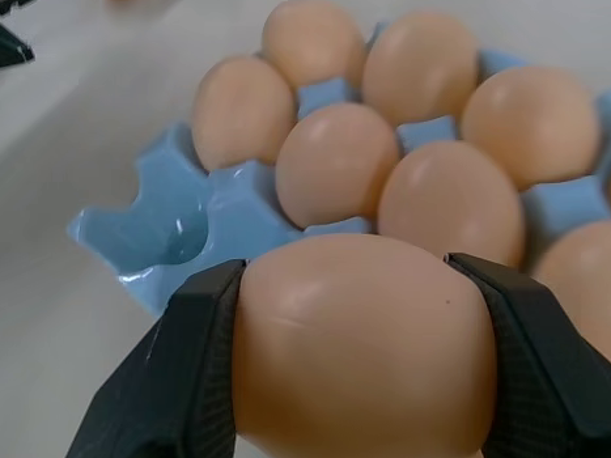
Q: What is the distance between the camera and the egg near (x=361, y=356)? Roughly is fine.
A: Around 3 inches.
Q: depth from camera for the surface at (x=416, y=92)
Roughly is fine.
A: Around 7 inches.
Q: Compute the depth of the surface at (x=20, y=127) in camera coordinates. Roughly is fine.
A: Around 11 inches.
